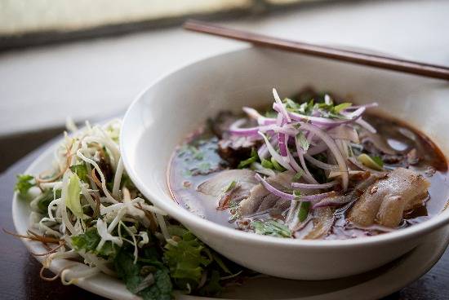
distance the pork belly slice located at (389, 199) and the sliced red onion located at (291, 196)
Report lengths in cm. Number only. 6
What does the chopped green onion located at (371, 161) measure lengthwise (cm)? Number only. 2
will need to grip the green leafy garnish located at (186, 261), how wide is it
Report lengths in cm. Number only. 3
